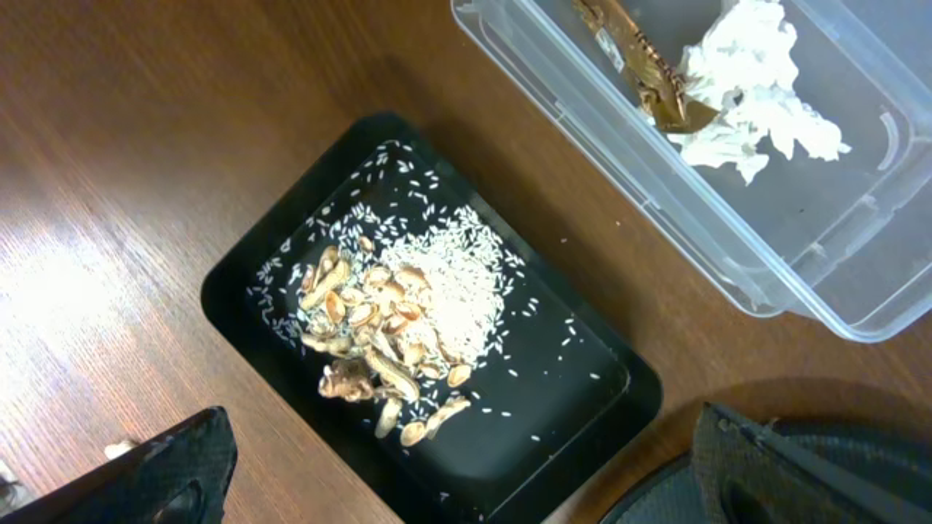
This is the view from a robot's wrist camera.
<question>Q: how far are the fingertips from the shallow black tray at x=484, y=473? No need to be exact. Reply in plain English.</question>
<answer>roughly 11 inches</answer>
